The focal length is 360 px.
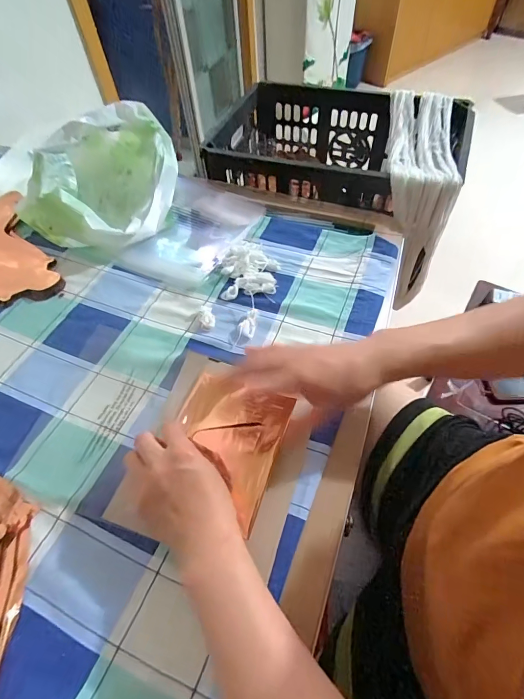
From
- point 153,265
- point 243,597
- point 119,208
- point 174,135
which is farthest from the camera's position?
point 174,135

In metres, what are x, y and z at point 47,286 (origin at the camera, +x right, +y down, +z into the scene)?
(-0.303, -0.090, 0.513)

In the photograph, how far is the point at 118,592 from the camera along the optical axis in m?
0.302

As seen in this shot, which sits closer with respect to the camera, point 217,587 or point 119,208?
point 217,587

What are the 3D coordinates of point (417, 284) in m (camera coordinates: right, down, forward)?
(0.296, -0.125, 0.690)

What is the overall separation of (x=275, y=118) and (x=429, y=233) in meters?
0.476

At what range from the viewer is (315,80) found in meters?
2.186

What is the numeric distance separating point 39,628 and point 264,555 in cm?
18.7

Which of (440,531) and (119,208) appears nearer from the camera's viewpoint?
(440,531)

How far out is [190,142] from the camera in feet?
6.992

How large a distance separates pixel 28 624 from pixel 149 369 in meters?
0.248

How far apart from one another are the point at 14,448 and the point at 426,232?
0.660 m

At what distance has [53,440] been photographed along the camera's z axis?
387 millimetres

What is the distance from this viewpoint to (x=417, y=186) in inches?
22.37

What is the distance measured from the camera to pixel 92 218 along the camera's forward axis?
50.8 cm

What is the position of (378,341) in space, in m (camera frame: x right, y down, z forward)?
(0.103, -0.007, 0.319)

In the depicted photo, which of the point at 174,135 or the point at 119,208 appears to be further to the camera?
the point at 174,135

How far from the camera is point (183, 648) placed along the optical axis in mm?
283

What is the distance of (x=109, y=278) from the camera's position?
525mm

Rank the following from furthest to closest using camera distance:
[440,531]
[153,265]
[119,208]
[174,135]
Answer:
[174,135]
[119,208]
[153,265]
[440,531]

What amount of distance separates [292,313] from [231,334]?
0.084 meters

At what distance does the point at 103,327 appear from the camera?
1.546ft

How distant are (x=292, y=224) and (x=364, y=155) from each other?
0.383m
